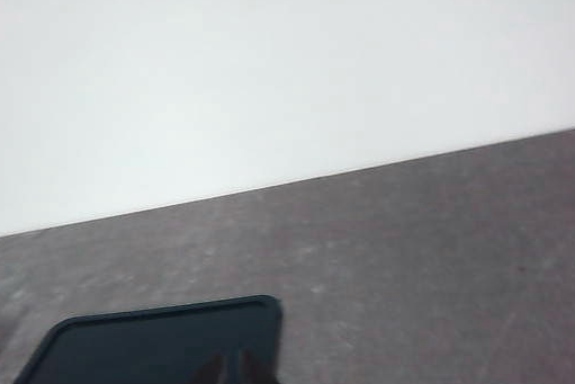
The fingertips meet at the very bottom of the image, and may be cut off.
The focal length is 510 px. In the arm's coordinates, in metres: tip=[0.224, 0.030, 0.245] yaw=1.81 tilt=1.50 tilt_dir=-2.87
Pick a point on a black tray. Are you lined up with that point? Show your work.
Black tray: pixel (143, 367)
Where the gripper would land if lowered vertically: below the picture
Gap right in the picture ≈ -0.149 m
Gap up in the picture ≈ 0.285 m
Picture right, in the arm's axes = (cos(yaw), sin(yaw)) = (cos(1.81), sin(1.81)) = (-0.237, 0.972)
Picture up, in the arm's axes = (-sin(yaw), cos(yaw)) = (-0.972, -0.237)
Move = gap right × picture right + gap up × picture up = -0.149 × (-0.237, 0.972) + 0.285 × (-0.972, -0.237) = (-0.242, -0.212) m
New position = tip + move = (0.224, 0.030) + (-0.242, -0.212) = (-0.018, -0.182) m
Length of the move = √((-0.242)² + (-0.212)²) = 0.322 m
Lined up (within 0.02 m)? 0.322 ≥ 0.02, so no
